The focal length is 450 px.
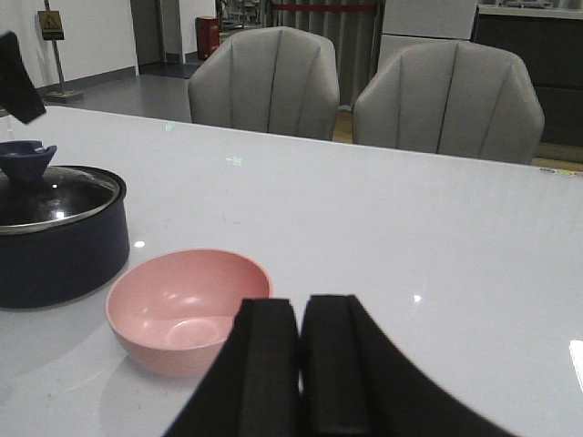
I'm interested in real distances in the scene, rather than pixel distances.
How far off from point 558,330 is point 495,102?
874 millimetres

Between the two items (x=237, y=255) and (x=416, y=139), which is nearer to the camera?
(x=237, y=255)

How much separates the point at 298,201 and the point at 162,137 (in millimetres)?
390

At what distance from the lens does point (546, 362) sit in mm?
395

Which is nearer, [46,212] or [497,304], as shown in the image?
[46,212]

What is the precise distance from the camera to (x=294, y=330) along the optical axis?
10.1 centimetres

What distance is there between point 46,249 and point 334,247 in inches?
12.35

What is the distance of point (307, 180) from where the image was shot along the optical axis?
2.433 ft

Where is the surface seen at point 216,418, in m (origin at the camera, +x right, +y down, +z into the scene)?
(-0.012, 0.034, 0.073)

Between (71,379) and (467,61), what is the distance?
1191 mm

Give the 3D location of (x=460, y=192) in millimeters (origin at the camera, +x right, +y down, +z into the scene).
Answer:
(272, -24, 715)

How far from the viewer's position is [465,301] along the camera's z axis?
46.8cm

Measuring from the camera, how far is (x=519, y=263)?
53.5 centimetres

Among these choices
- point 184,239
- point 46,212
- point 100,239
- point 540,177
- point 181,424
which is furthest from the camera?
point 540,177

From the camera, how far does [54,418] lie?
328 millimetres

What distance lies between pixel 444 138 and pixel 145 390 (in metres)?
1.105

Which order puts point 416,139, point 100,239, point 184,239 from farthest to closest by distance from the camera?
1. point 416,139
2. point 184,239
3. point 100,239

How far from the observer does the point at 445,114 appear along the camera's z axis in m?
1.244

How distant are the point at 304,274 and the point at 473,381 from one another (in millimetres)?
197

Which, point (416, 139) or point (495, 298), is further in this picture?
point (416, 139)

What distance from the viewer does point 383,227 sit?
60.6cm

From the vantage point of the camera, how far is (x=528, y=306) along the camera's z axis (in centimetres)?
46.5

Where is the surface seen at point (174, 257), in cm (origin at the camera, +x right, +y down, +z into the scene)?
(-10.8, 4.6, 42.3)
